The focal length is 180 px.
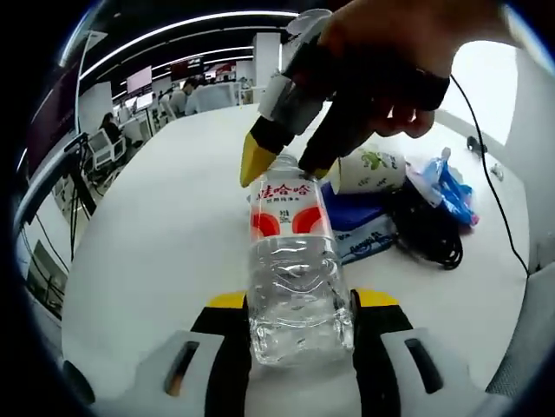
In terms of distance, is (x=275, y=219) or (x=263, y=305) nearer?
(x=263, y=305)

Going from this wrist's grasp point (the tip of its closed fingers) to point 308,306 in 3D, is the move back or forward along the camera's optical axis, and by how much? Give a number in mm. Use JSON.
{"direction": "back", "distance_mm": 39}

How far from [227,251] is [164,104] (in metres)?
2.91

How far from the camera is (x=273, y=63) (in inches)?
145.54

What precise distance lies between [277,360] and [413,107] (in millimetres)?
173

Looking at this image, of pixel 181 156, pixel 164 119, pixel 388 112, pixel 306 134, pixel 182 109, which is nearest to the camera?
pixel 388 112

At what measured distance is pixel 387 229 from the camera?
0.17 m

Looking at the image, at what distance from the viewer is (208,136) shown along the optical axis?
0.41 m

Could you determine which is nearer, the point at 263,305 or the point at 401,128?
the point at 263,305

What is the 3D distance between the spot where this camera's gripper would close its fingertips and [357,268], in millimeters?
60

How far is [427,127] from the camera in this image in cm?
10.3

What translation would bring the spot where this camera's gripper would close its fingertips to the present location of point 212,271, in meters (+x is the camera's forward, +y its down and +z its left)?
(0.015, -0.002, 0.068)

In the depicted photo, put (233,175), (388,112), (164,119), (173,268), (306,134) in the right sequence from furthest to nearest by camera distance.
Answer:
(164,119), (306,134), (233,175), (173,268), (388,112)

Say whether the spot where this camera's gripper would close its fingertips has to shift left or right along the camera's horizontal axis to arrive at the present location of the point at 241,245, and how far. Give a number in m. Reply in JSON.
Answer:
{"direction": "left", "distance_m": 0.047}

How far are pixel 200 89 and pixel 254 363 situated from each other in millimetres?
2266

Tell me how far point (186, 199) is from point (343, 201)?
0.651 ft

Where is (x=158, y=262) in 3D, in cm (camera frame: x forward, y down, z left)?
(13.8, 4.7, 13.4)

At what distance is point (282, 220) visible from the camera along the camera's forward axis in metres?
0.12

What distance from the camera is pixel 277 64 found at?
3715 millimetres

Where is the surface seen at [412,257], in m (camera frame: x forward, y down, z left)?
(0.153, 0.043, -0.116)

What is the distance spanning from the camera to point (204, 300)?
0.12 m

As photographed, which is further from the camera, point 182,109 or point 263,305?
point 182,109

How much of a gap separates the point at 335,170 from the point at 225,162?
19.7 centimetres

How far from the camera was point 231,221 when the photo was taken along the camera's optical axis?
18.6cm

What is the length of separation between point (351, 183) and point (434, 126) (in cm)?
136.4

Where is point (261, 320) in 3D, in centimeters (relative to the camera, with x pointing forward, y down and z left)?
(8.2, 5.4, 1.7)

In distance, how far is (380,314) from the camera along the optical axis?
0.07 meters
